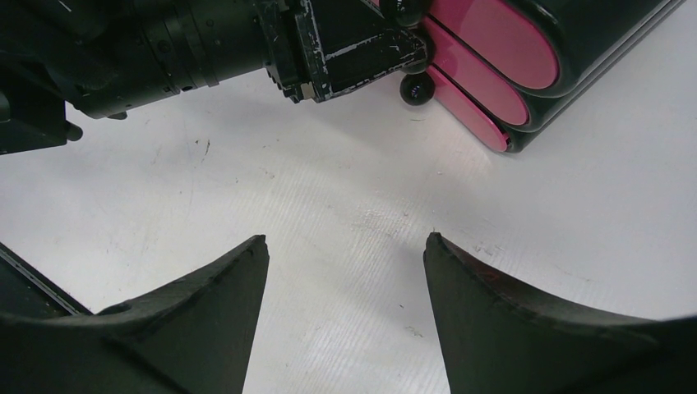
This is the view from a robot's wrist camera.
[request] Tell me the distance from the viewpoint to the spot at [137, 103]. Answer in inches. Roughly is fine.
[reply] 8 inches
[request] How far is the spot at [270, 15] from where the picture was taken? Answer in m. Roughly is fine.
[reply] 0.18 meters
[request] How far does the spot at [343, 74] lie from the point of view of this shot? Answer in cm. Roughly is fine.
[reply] 21 centimeters
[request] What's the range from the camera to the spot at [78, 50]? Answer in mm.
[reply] 157 millimeters
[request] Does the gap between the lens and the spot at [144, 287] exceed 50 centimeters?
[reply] No
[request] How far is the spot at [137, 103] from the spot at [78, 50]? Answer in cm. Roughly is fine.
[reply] 5 centimeters
